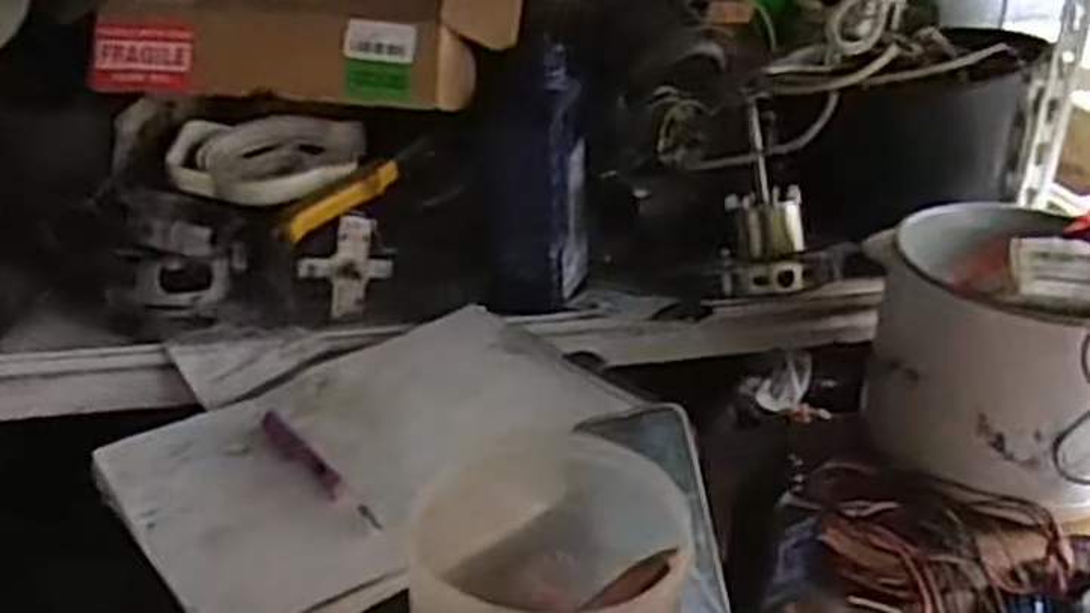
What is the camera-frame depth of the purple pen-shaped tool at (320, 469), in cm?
67.0
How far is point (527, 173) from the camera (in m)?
0.855
